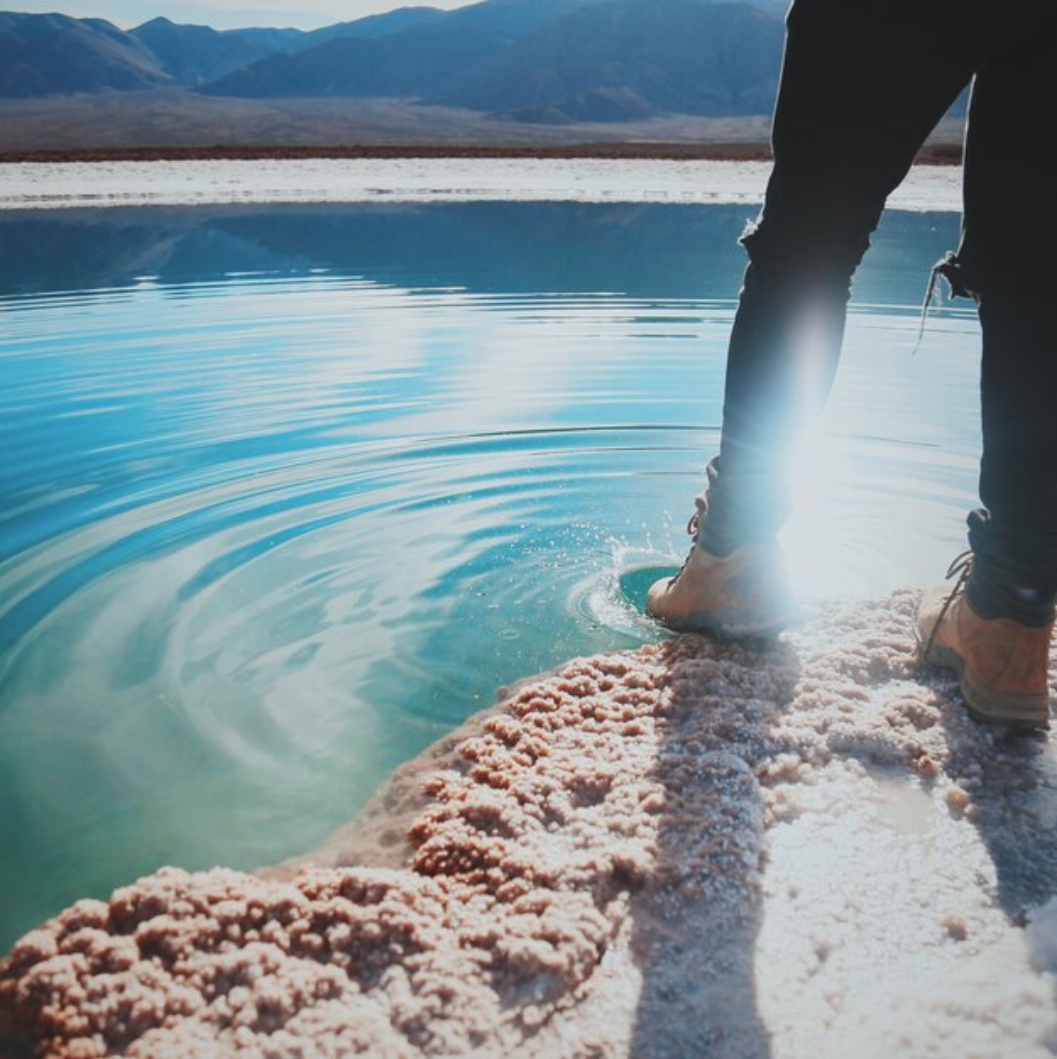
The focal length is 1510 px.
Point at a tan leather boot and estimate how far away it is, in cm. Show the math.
Pixel: (988, 658)
Opposite edges: (924, 598), (1049, 716)
Span in the image = sqrt((1049 - 924)**2 + (716 - 598)**2) = 172 px
Real span ~ 25.3 cm
Depth = focal length * real span / span in the image = 1510 * 25.3 / 172 = 222.1 cm
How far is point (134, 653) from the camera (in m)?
2.524
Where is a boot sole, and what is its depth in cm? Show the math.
Pixel: (731, 626)
Opposite edges: (657, 620), (795, 623)
Span in the image = sqrt((795 - 657)**2 + (623 - 620)**2) = 138 px
Real span ~ 22.7 cm
Depth = focal length * real span / span in the image = 1510 * 22.7 / 138 = 248.4 cm
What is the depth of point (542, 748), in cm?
218.3
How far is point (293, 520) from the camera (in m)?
3.052
